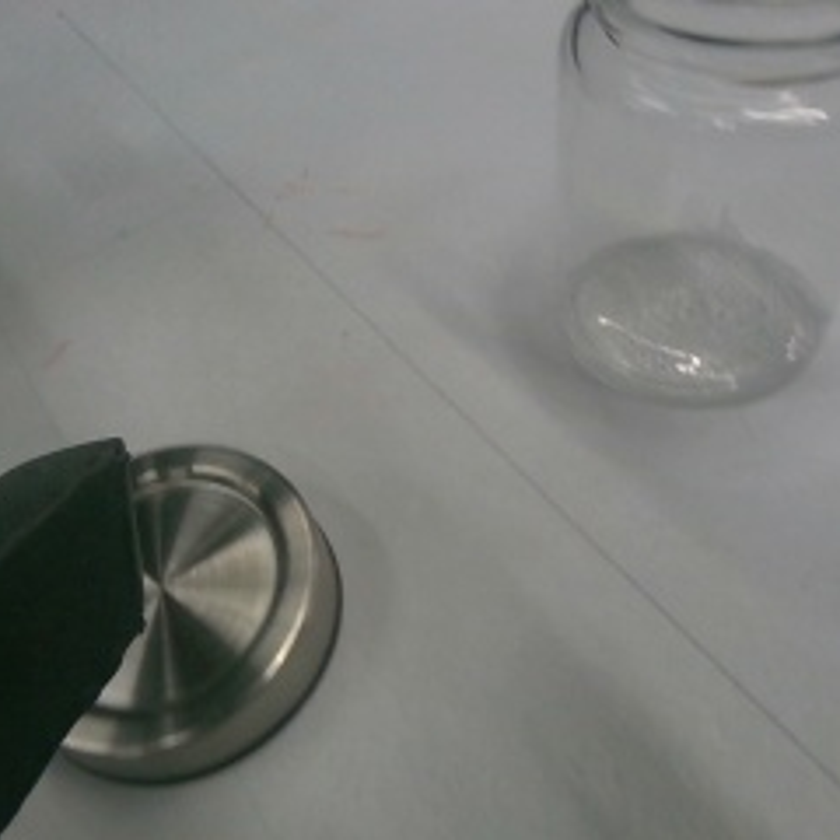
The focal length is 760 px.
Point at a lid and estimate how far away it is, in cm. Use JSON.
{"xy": [215, 607], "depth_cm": 16.0}
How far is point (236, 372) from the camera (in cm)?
22.4
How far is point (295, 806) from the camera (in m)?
0.152
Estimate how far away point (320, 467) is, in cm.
20.1
